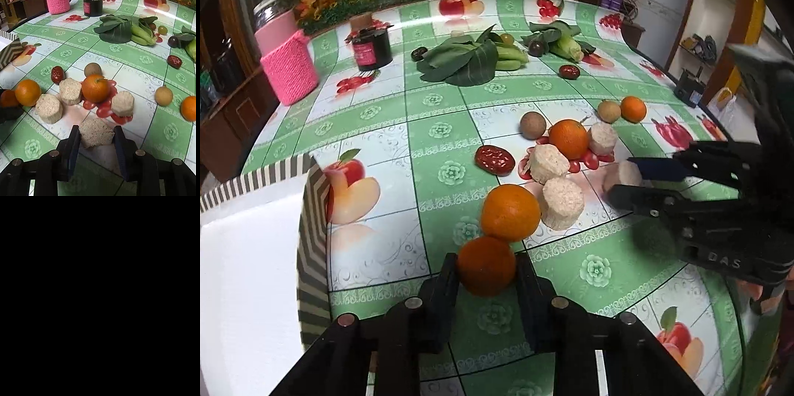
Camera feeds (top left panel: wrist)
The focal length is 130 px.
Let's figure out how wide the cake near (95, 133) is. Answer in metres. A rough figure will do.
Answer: ~0.03 metres
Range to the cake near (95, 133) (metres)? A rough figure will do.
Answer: ~0.11 metres
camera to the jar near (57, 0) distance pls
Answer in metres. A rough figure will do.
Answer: ~0.31 metres
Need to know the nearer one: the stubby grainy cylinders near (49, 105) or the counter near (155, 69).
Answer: the stubby grainy cylinders
